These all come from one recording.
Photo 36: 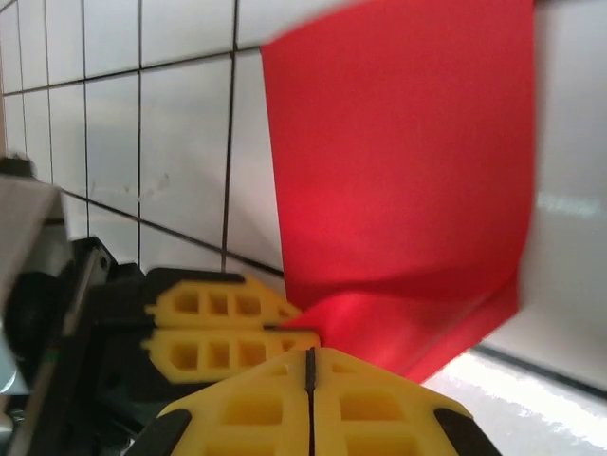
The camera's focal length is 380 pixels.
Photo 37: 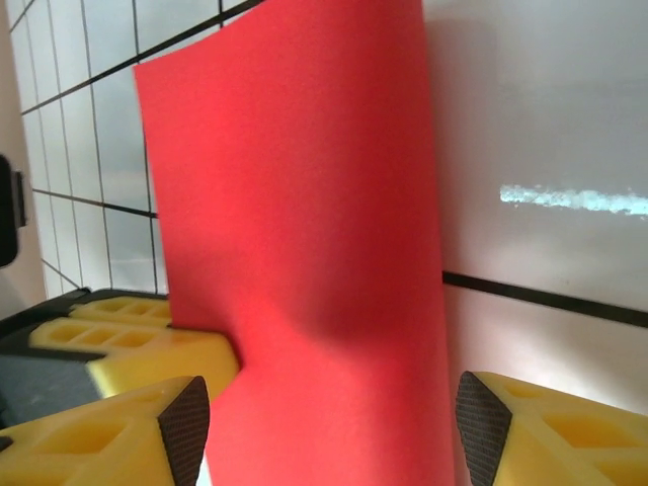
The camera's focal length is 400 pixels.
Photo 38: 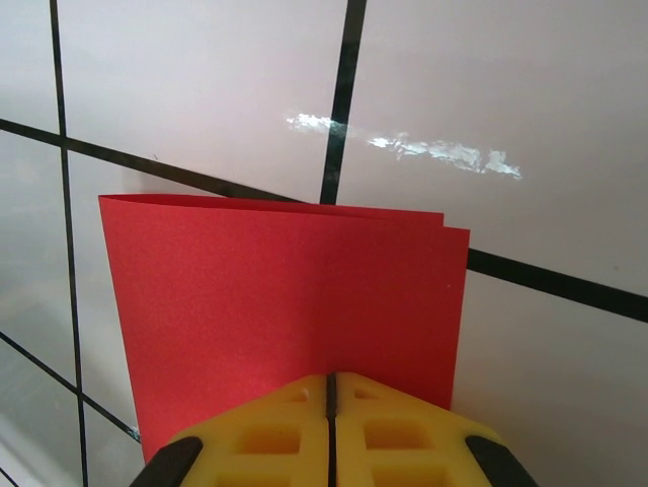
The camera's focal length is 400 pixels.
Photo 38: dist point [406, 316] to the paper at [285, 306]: 29 mm.
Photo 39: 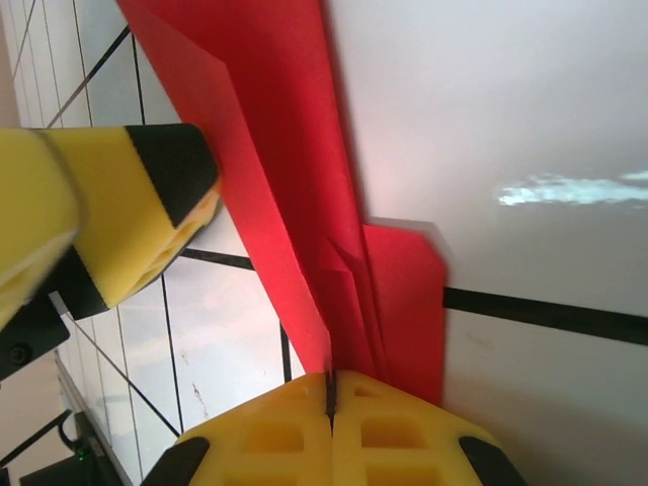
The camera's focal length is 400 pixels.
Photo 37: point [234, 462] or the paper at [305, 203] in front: The paper at [305, 203].
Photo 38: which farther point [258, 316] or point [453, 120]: Point [258, 316].
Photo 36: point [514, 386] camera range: 111 mm.
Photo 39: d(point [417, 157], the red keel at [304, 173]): 28 mm.
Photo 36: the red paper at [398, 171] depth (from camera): 129 mm.
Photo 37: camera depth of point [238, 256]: 119 mm.
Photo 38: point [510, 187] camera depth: 67 mm.
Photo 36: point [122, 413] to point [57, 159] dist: 338 mm.
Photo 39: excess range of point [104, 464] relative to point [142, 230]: 280 mm.
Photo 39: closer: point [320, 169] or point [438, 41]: Point [438, 41].
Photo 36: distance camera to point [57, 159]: 373 mm.
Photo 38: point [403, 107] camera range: 73 mm.
